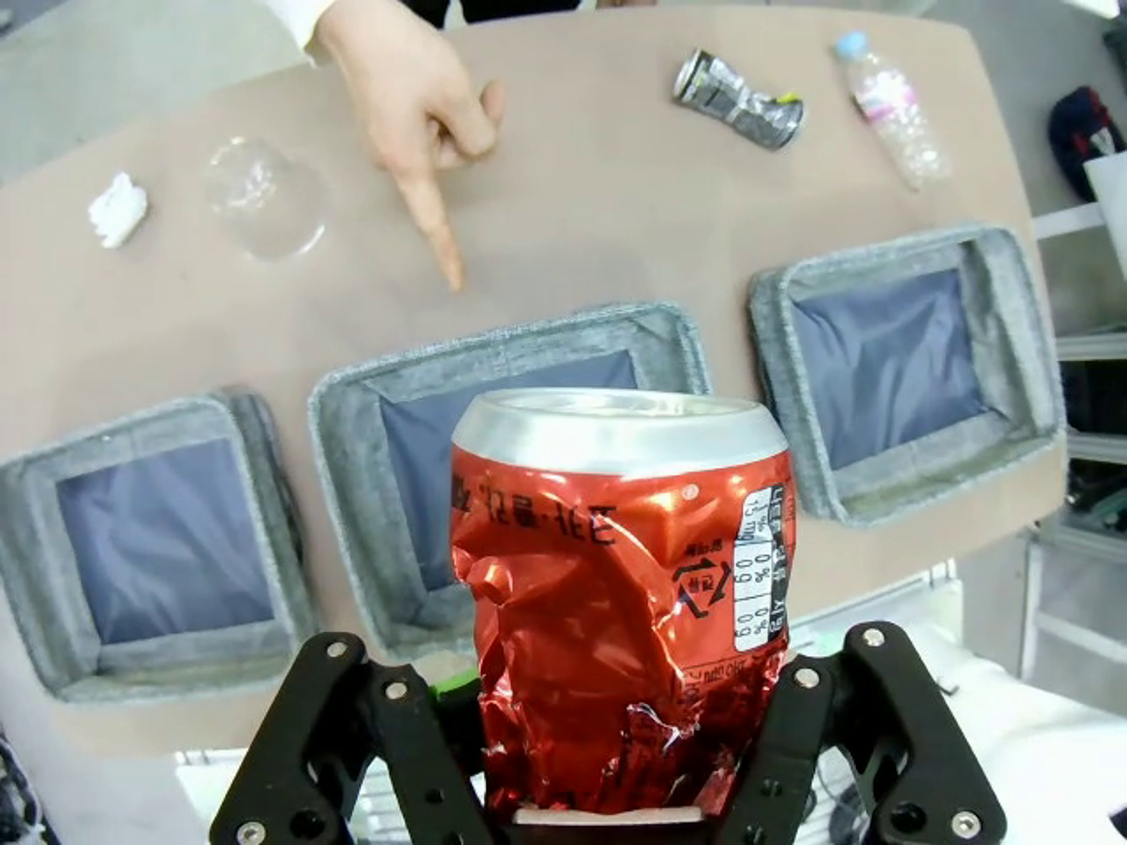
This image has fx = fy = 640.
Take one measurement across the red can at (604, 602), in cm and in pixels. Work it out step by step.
True size ≈ 5.3 cm
Edges: (474, 602), (786, 602)
Size in pixels = 786 - 474 = 312 px
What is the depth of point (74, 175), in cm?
44.2
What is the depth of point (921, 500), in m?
0.480
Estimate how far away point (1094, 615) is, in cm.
165.1
